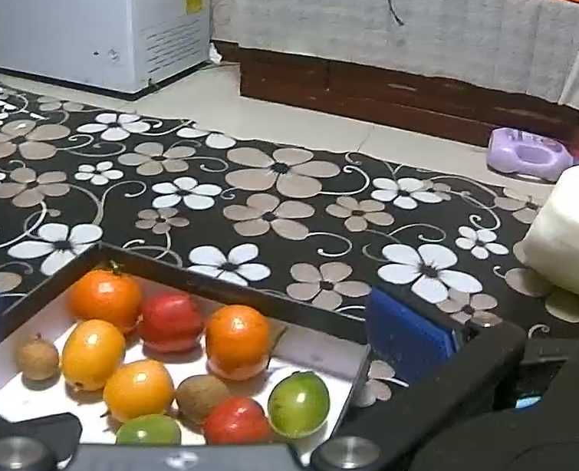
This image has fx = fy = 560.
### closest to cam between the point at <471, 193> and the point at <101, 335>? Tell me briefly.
It's the point at <101, 335>.

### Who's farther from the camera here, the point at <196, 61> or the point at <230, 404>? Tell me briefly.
The farther one is the point at <196, 61>.

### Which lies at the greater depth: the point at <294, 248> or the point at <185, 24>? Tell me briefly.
The point at <185, 24> is more distant.

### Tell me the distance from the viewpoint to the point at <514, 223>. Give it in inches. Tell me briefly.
About 18.5 inches from the camera.

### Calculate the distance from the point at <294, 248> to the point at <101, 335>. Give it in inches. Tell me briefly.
Around 7.0 inches.

